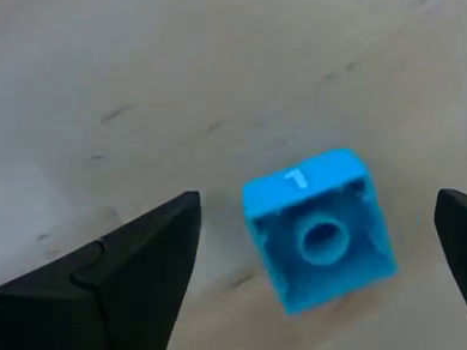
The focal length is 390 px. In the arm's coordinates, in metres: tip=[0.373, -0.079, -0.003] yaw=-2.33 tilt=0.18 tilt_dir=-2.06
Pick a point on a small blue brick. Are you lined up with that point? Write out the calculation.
Small blue brick: pixel (319, 233)
Where the gripper would land: (321, 205)
Error right in the picture ≈ -0.002 m
Error up in the picture ≈ -0.003 m
Picture right, in the arm's axes = (cos(yaw), sin(yaw)) = (cos(-2.33), sin(-2.33)) = (-0.688, -0.725)
Picture up, in the arm's axes = (-sin(yaw), cos(yaw)) = (0.725, -0.688)
Move = error right * picture right + error up * picture up = -0.002 * (-0.688, -0.725) + (-0.003) * (0.725, -0.688) = (-0.001, 0.004) m
Goal = tip + move = (0.373, -0.079) + (-0.001, 0.004) = (0.372, -0.075) m
Distance to move = sqrt((-0.001)^2 + 0.004^2) = 0.004 m
Lined up (within 0.02 m)? 0.004 < 0.02, so yes
